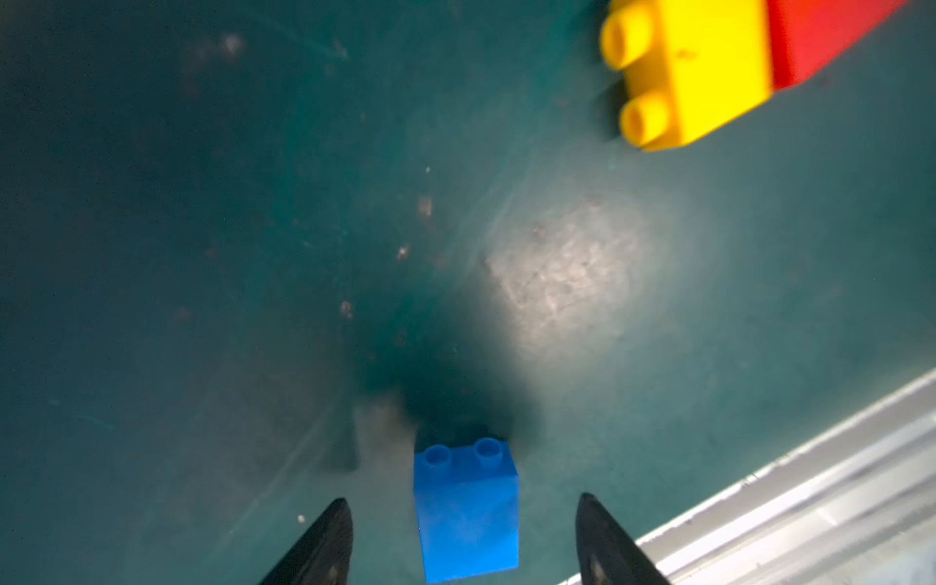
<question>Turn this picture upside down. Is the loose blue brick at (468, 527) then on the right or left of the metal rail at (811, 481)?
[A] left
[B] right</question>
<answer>[B] right</answer>
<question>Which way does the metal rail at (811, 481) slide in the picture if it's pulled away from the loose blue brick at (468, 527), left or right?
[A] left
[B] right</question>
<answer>[B] right</answer>
